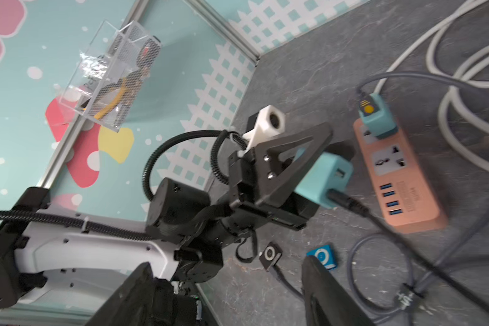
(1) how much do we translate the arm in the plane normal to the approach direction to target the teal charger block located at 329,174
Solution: right: 84 mm, up: 2 mm
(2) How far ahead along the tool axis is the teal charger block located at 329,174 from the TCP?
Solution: 84 mm
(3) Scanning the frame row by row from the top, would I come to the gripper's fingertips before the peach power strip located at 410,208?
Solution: no
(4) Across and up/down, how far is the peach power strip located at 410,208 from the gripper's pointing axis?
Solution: right: 207 mm, down: 62 mm
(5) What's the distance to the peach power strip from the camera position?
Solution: 233 mm
